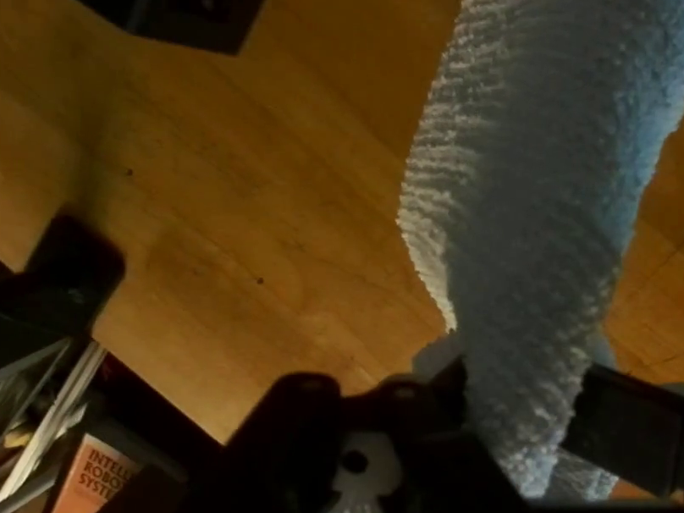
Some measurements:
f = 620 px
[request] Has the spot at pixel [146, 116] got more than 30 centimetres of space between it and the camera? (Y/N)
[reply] Y
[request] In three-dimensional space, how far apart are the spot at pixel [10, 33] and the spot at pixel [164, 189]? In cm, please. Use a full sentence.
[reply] From the spot at pixel [10, 33] to the spot at pixel [164, 189] it is 17.3 centimetres.
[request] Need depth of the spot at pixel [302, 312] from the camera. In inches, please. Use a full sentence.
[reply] In camera coordinates, the spot at pixel [302, 312] has a depth of 20.5 inches.
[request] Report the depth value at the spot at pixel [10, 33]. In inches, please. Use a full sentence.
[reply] The range from the camera to the spot at pixel [10, 33] is 21.0 inches.
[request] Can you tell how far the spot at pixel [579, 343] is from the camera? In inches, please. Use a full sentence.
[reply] The z-distance from the camera to the spot at pixel [579, 343] is 4.7 inches.
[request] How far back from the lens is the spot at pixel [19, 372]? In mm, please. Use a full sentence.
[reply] Looking through the camera, the spot at pixel [19, 372] is about 1425 millimetres away.
